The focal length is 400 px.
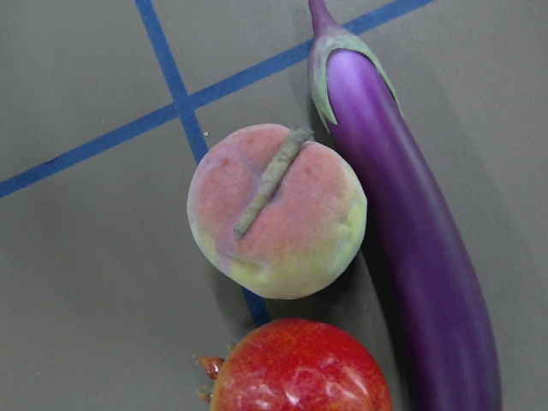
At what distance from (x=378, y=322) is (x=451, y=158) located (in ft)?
0.319

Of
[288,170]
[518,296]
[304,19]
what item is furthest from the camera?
[304,19]

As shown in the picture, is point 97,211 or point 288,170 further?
point 97,211

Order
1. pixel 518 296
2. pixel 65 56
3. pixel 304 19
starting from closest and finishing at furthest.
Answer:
1. pixel 518 296
2. pixel 304 19
3. pixel 65 56

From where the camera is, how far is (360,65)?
0.644ft

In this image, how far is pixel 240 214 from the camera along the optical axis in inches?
6.35

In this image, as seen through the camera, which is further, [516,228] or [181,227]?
[181,227]

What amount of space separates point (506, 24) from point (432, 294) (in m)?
0.155

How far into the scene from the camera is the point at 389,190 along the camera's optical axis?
7.41 inches

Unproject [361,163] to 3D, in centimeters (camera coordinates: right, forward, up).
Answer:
(4.3, 19.4, 2.0)

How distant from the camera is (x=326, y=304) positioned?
219 mm

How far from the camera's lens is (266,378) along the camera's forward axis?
15.5 centimetres

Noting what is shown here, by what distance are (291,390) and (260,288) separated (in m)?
0.041

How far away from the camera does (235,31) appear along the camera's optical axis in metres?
0.242

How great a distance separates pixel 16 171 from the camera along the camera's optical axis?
259 mm

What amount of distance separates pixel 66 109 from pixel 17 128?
1.47 inches

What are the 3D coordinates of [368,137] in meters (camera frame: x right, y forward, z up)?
(0.046, 0.192, 0.032)

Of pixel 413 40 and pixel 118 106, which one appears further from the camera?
pixel 118 106

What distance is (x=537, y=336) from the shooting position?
0.200 metres

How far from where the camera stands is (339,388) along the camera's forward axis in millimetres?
153

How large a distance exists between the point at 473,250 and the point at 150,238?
0.602 feet

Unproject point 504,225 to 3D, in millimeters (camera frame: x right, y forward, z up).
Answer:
(121, 208, -11)
